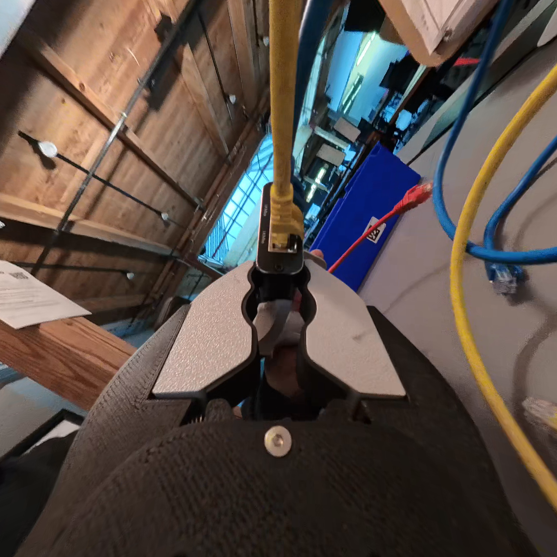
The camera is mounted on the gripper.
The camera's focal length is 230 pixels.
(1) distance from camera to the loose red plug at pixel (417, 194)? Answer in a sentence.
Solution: Along the camera's viewing axis, the loose red plug at pixel (417, 194) is 17.5 centimeters out.
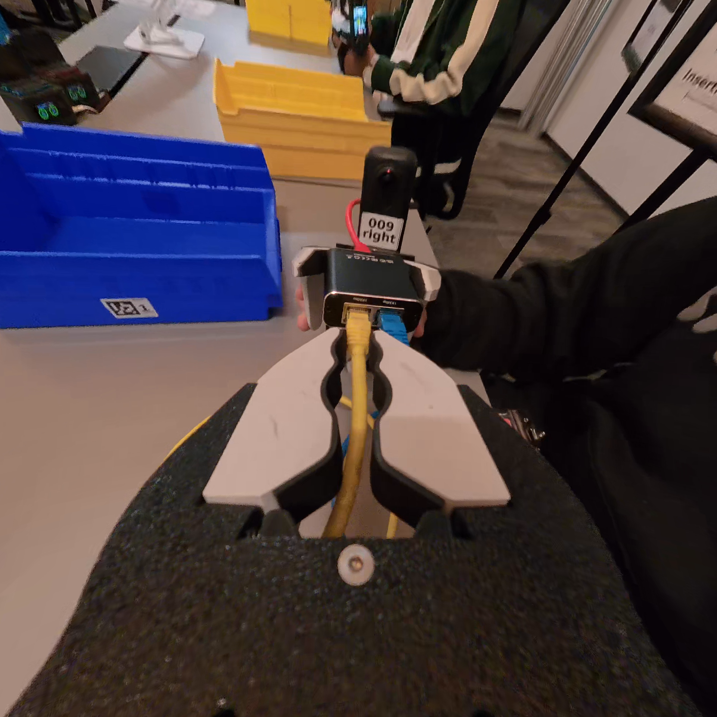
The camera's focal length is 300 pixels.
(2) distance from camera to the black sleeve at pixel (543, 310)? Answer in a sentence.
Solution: Along the camera's viewing axis, the black sleeve at pixel (543, 310) is 36.6 centimeters out.
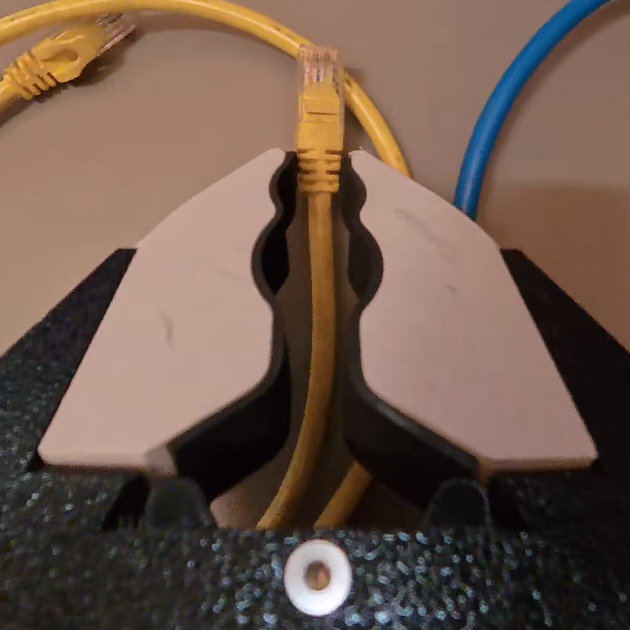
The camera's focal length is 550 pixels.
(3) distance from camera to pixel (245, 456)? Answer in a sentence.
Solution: Along the camera's viewing axis, pixel (245, 456) is 7.7 centimeters out.
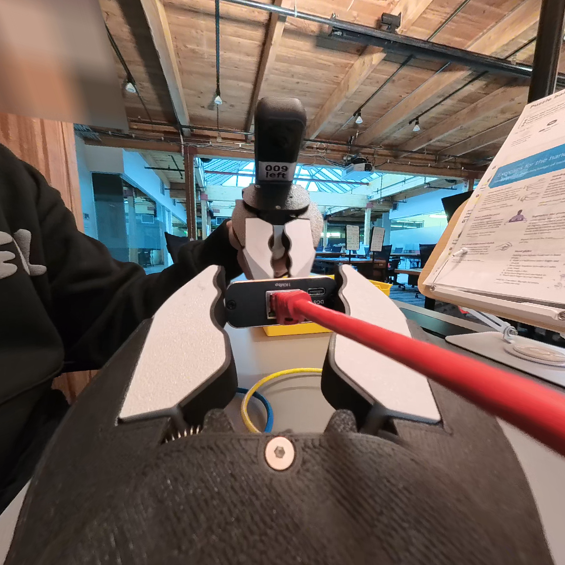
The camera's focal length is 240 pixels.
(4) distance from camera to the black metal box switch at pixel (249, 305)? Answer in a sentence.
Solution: Along the camera's viewing axis, the black metal box switch at pixel (249, 305) is 10.8 centimeters out.
